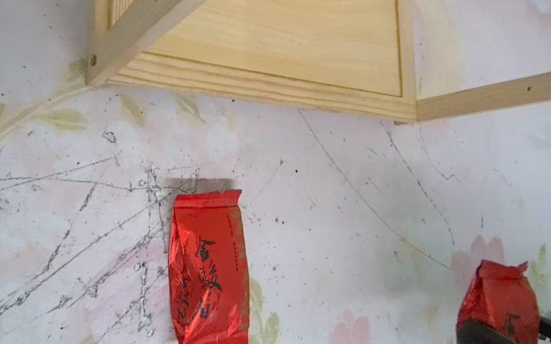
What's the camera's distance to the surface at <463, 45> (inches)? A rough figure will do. 21
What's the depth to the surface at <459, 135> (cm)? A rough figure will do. 51
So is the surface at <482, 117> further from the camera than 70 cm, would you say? no
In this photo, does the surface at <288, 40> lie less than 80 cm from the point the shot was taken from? yes
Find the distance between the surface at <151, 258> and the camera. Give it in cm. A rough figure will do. 28
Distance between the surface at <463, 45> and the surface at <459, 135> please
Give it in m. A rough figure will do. 0.10
